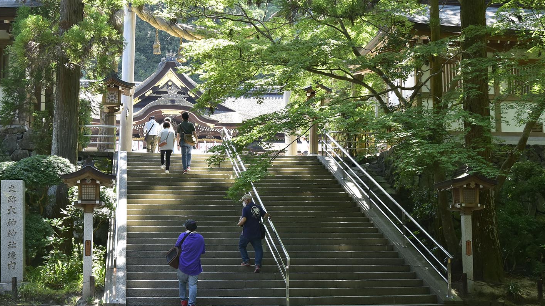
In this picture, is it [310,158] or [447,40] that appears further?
[310,158]

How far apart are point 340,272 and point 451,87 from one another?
3.96 m

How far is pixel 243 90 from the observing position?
1103cm

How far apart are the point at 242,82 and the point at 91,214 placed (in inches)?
147

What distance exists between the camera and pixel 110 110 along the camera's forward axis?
1410cm

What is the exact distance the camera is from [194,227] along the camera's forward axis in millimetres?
8575

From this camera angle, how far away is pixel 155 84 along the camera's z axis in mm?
25216

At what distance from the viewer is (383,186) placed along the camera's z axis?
14.5 m

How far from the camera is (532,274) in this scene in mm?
11954

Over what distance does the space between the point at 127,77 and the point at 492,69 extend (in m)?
10.2

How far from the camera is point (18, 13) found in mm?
12659

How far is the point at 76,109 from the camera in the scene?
11.9 metres

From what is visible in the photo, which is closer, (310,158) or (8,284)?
(8,284)

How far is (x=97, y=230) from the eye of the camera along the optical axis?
11833 millimetres

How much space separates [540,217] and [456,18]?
615cm

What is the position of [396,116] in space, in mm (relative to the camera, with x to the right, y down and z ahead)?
(2010, -591, 9814)

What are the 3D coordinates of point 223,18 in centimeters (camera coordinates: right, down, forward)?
(-94, -259, 1172)

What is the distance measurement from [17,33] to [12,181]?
3946 millimetres

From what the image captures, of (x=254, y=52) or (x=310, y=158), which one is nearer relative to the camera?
(x=254, y=52)

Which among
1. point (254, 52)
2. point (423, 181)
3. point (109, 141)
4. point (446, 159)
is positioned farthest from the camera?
point (109, 141)

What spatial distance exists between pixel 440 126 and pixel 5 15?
10.4 meters

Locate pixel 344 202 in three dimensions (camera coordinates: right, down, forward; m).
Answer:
(1.57, 1.09, 13.35)

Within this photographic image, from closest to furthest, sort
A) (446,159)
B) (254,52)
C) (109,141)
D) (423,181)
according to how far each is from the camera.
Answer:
1. (446,159)
2. (254,52)
3. (423,181)
4. (109,141)
